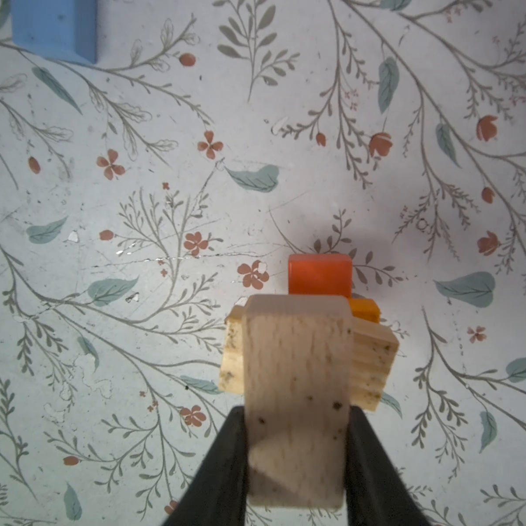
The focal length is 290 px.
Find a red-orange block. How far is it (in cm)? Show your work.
Location: (318, 282)
Opposite edges: (288, 274), (352, 276)
Apparent span = √((352 - 288)² + (276 - 274)²) = 64 px
Physical span ≈ 2.9 cm
Distance = focal length · physical span / apparent span = 290 · 2.9 / 64 = 13.1 cm
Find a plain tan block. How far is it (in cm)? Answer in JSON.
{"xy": [296, 364], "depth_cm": 7.7}
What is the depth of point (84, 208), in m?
0.162
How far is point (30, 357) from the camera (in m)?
0.182
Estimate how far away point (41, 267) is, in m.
0.170
